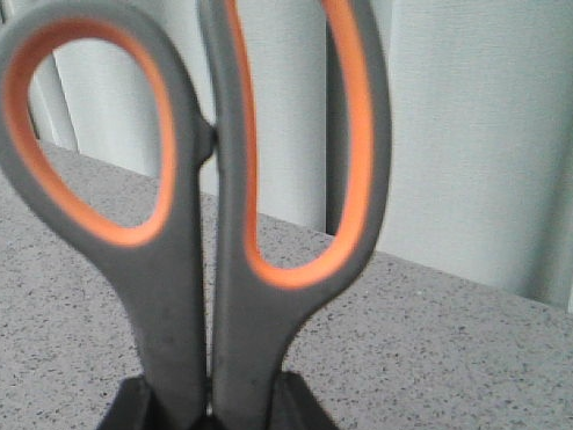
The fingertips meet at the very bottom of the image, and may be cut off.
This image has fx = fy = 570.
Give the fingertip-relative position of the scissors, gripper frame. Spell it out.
Right by zero centimetres / up by one centimetre / back by one centimetre
